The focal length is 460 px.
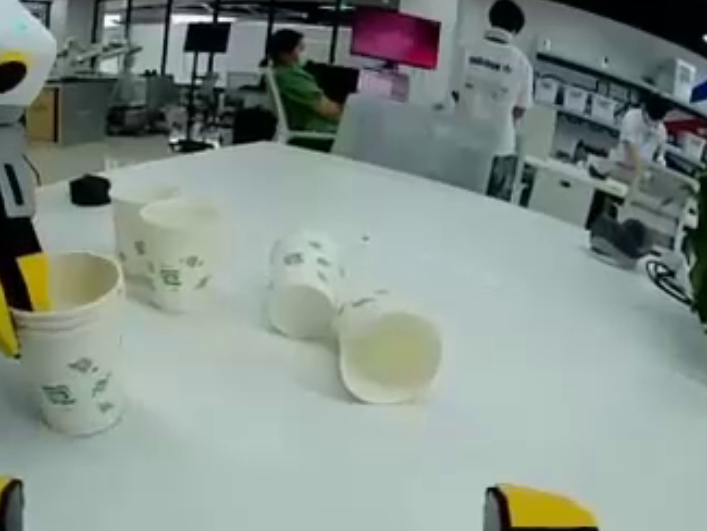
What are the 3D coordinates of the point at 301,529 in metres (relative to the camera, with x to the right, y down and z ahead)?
(-0.020, 0.134, 0.205)

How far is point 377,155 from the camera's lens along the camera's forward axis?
50.99 inches

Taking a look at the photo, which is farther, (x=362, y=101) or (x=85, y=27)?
(x=85, y=27)

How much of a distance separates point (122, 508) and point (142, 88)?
16.140ft

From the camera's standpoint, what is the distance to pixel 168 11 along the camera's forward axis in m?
4.34

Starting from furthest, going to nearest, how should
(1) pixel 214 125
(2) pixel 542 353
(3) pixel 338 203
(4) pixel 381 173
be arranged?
(1) pixel 214 125
(4) pixel 381 173
(3) pixel 338 203
(2) pixel 542 353

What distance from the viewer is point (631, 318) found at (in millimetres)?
552

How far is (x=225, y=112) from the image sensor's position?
3.90m

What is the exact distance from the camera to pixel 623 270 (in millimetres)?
751

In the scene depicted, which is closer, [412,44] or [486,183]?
[486,183]

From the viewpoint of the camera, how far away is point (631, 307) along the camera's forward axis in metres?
0.59

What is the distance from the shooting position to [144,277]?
1.224 ft

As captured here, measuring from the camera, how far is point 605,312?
0.55 meters

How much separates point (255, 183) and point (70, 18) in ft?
17.65

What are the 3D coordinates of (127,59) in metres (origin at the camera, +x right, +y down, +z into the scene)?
(-2.334, -2.256, 4.143)

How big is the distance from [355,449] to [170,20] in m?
5.39

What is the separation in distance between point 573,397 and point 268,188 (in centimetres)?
58.6

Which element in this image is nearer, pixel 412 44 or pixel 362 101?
pixel 362 101

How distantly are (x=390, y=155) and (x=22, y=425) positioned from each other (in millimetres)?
1194

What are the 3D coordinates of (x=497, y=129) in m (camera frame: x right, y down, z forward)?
(0.413, -0.368, 1.200)

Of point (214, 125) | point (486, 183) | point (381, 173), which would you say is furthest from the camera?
point (214, 125)

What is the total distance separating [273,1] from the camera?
14.589 feet

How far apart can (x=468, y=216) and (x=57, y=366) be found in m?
0.77
